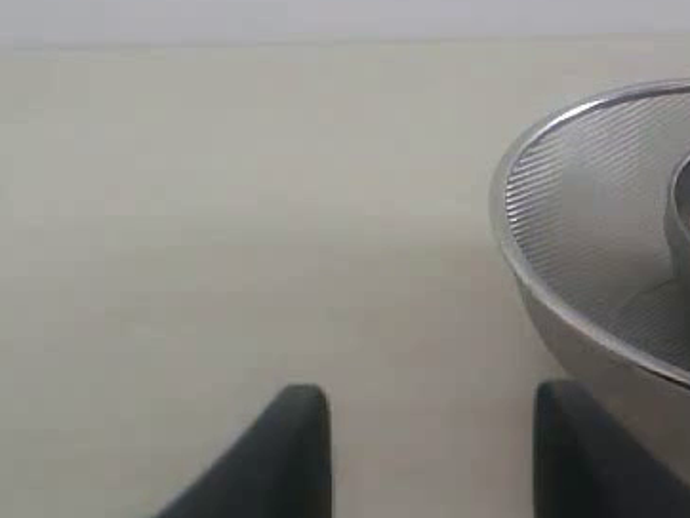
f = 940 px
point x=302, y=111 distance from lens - 54.1 centimetres
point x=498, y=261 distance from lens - 40.8 centimetres
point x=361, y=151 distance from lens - 50.1 centimetres
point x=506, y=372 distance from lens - 35.3 centimetres
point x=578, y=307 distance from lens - 24.8 centimetres
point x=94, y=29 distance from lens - 62.4 centimetres
